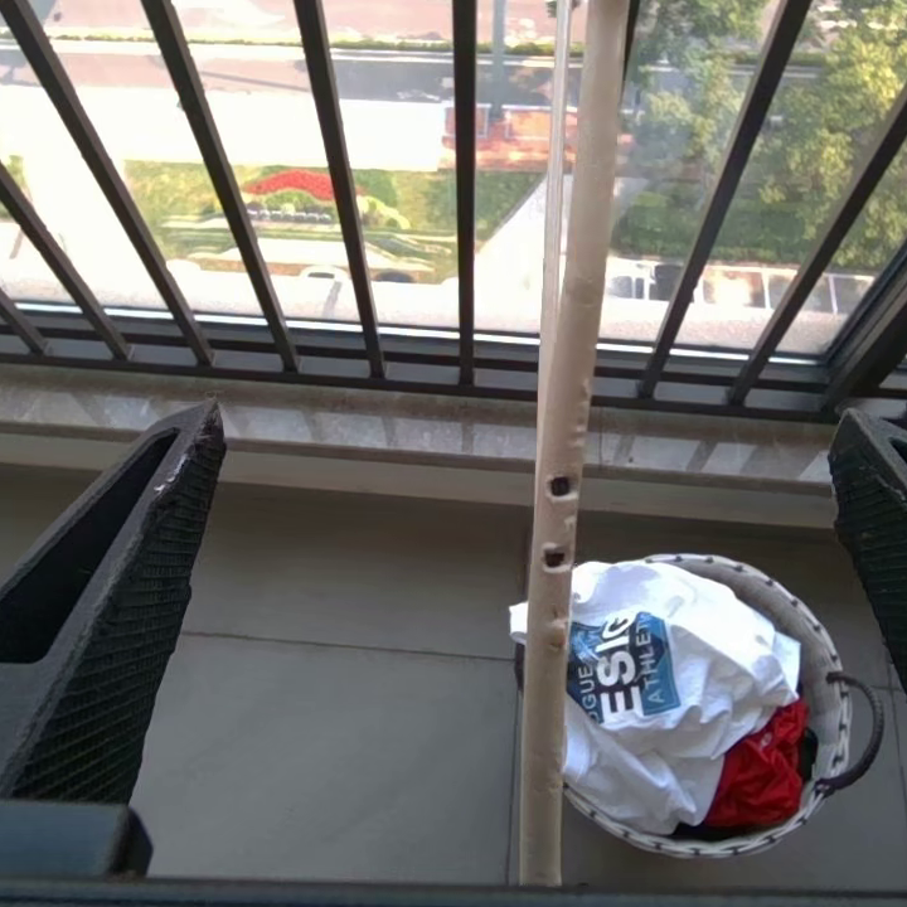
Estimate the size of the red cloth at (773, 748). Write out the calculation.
Physical size ≈ 14.4 cm
Endpoints: (746, 826), (788, 706)
Size in pixels = √((788 − 746)² + (826 − 706)²) = 127 px
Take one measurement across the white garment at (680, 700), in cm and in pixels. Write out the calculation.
Physical size ≈ 29.5 cm
Endpoints: (672, 831), (688, 572)
Size in pixels = √((688 − 672)² + (831 − 572)²) = 259 px
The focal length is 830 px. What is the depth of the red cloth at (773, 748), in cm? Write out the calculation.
Distance from the camera = focal length × physical size ÷ size in pixels = 830 × 14.4 ÷ 127 = 94.1 cm
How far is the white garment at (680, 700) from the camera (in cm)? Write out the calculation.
Distance from the camera = focal length × physical size ÷ size in pixels = 830 × 29.5 ÷ 259 = 94.5 cm
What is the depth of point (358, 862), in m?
1.227
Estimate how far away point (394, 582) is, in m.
1.372
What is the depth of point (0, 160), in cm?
85.5
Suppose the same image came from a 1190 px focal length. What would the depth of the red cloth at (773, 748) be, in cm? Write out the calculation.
Distance from the camera = focal length × physical size ÷ size in pixels = 1190 × 14.4 ÷ 127 = 134.9 cm
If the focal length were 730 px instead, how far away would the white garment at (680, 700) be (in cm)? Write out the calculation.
Distance from the camera = focal length × physical size ÷ size in pixels = 730 × 29.5 ÷ 259 = 83.1 cm
